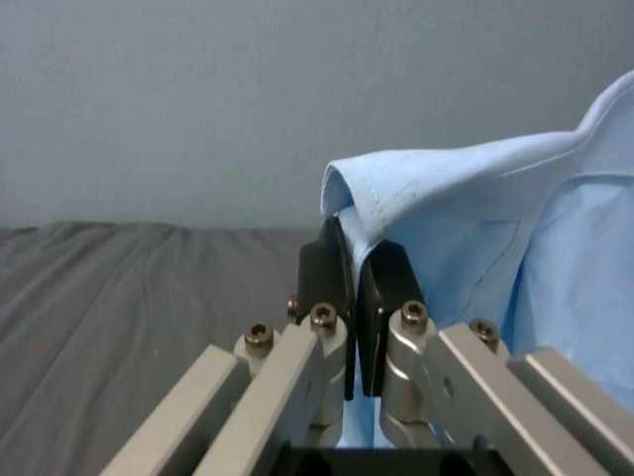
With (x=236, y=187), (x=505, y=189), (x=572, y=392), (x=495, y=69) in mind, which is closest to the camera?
(x=572, y=392)

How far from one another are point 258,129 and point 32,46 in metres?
0.335

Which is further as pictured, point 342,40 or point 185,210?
point 185,210

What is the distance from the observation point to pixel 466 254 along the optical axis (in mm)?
135

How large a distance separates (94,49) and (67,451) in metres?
0.394

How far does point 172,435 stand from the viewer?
0.198ft

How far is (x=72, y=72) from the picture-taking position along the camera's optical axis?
0.471 metres

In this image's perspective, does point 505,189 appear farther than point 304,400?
Yes

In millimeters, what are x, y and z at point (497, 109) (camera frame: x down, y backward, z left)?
(-133, -430, -249)

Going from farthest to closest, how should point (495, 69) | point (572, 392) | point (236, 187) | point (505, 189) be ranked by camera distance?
point (236, 187) → point (495, 69) → point (505, 189) → point (572, 392)

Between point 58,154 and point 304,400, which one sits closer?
point 304,400

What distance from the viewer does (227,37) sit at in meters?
0.429

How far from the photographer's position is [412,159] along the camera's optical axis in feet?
0.364

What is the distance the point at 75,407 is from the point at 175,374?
3.78 inches

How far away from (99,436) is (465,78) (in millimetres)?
513

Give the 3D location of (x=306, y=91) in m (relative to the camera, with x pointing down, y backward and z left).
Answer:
(-0.156, -0.447, 0.009)

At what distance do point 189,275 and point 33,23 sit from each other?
13.51 inches

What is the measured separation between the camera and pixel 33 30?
45.1 cm

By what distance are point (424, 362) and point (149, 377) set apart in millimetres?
336

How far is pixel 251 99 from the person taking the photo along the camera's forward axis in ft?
1.509

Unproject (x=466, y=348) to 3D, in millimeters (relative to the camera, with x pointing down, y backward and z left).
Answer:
(19, -74, -36)

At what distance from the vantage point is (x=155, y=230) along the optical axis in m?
0.536

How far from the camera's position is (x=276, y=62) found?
0.436 m
